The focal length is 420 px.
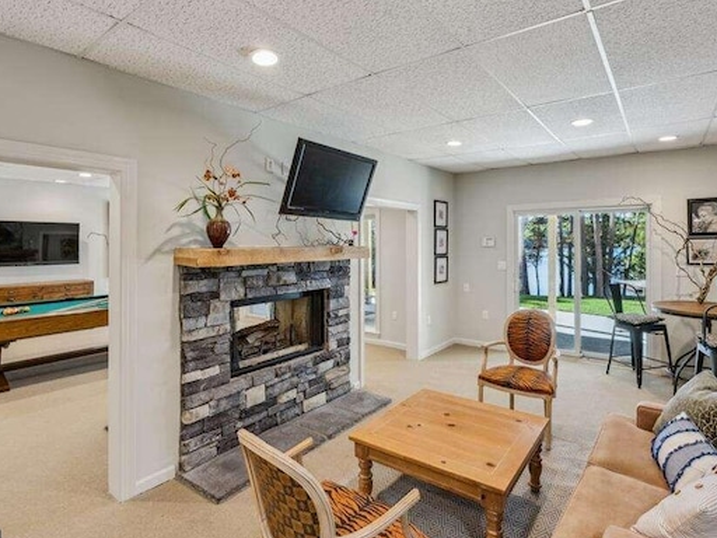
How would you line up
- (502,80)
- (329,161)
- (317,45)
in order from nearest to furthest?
(317,45)
(502,80)
(329,161)

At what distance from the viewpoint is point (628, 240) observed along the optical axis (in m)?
4.95

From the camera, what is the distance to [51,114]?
2.20 m

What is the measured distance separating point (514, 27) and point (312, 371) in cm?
297

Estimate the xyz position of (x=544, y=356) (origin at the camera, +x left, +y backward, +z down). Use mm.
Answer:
(-1556, -3498, 732)

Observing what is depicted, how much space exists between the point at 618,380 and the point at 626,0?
4005 mm

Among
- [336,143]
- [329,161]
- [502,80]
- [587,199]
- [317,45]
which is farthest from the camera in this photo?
[587,199]

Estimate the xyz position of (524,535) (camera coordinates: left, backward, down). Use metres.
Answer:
(-0.85, -2.15, 1.37)

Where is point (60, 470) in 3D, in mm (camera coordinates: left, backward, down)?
(1990, -2828, 1343)

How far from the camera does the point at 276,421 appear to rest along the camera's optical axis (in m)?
3.42

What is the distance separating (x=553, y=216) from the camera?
5.45 meters

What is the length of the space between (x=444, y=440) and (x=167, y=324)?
186 centimetres

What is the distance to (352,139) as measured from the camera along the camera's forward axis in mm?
4080

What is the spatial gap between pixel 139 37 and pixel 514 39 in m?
1.85

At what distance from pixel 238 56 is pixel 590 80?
83.8 inches

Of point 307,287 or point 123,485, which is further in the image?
point 307,287

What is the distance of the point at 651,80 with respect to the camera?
2.59m

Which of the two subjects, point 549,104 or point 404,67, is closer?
point 404,67

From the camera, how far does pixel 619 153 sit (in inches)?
187

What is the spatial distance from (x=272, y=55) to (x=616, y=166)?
437cm

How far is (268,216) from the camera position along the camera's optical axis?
11.3 ft

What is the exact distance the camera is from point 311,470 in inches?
112
